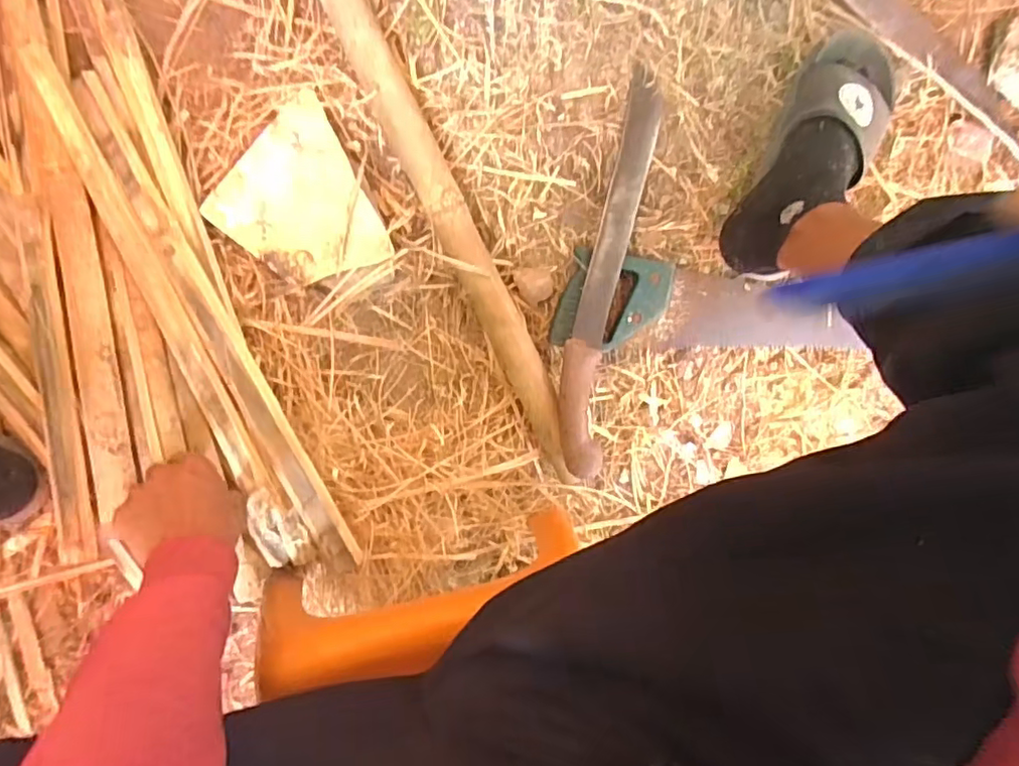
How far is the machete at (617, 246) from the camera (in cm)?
60.1
